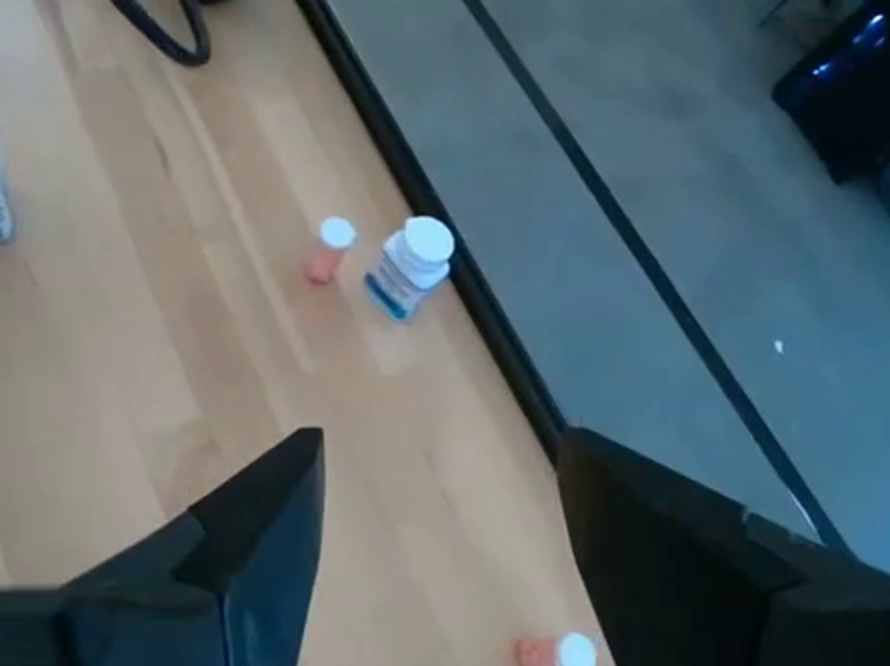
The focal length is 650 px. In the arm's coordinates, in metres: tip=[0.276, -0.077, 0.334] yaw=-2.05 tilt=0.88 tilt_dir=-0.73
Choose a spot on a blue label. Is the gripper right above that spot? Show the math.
Blue label: pixel (385, 299)
Where the gripper would land: (230, 636)
Offset right in the picture ≈ 0.095 m
Offset up in the picture ≈ 0.253 m
Picture right, in the arm's axes = (cos(yaw), sin(yaw)) = (cos(-2.05), sin(-2.05)) = (-0.461, -0.887)
Picture up, in the arm's axes = (-sin(yaw), cos(yaw)) = (0.887, -0.461)
Move = offset right × picture right + offset up × picture up = 0.095 × (-0.461, -0.887) + 0.253 × (0.887, -0.461) = (0.181, -0.201) m
New position = tip + move = (0.276, -0.077) + (0.181, -0.201) = (0.457, -0.278) m
Distance to move = √(0.181² + (-0.201)²) = 0.270 m
Lined up (within 0.02 m)? 0.270 ≥ 0.02, so no
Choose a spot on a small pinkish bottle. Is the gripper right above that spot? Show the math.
Small pinkish bottle: pixel (331, 253)
Where the gripper would land: (230, 636)
Offset right in the picture ≈ 0.041 m
Offset up in the picture ≈ 0.259 m
Picture right, in the arm's axes = (cos(yaw), sin(yaw)) = (cos(-2.05), sin(-2.05)) = (-0.461, -0.887)
Picture up, in the arm's axes = (-sin(yaw), cos(yaw)) = (0.887, -0.461)
Move = offset right × picture right + offset up × picture up = 0.041 × (-0.461, -0.887) + 0.259 × (0.887, -0.461) = (0.211, -0.156) m
New position = tip + move = (0.276, -0.077) + (0.211, -0.156) = (0.487, -0.233) m
Distance to move = √(0.211² + (-0.156)²) = 0.262 m
Lined up (within 0.02 m)? 0.262 ≥ 0.02, so no
